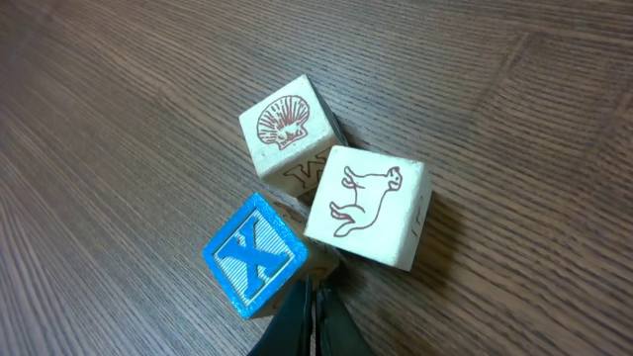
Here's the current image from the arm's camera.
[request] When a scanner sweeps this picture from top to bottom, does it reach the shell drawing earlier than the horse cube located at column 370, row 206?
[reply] Yes.
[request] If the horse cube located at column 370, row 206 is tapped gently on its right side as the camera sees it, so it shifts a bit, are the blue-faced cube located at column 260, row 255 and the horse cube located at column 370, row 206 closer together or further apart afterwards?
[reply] Closer together.
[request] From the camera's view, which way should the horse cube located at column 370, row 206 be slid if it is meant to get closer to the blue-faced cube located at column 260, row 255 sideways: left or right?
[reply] Left.
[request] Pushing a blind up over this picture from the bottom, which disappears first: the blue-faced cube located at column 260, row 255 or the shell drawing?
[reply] The blue-faced cube.
